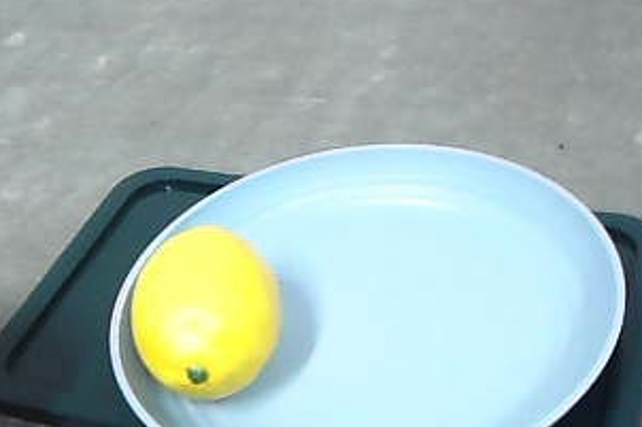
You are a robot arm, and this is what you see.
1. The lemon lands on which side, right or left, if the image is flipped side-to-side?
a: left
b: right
b
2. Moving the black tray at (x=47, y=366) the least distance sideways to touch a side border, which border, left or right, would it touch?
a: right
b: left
b
